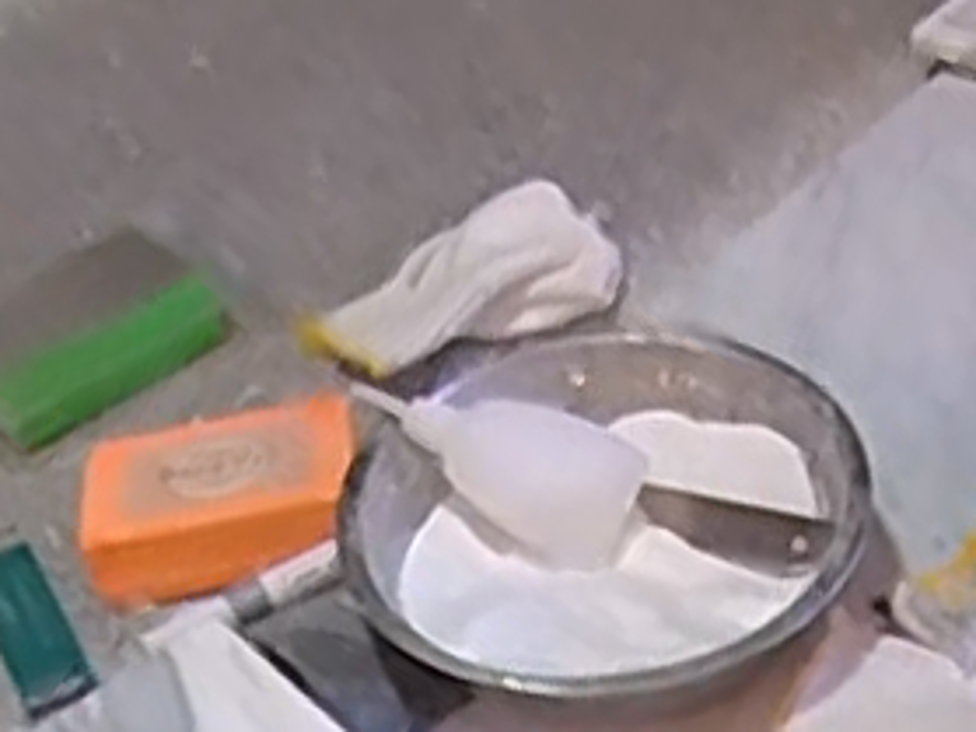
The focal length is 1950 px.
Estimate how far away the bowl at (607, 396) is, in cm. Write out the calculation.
Endpoints: (338, 517), (873, 517)
Actual span ≈ 17.2 cm
Span in pixels = 873 − 338 = 535 px
Distance from the camera = focal length × actual span ÷ span in pixels = 1950 × 17.2 ÷ 535 = 62.7 cm
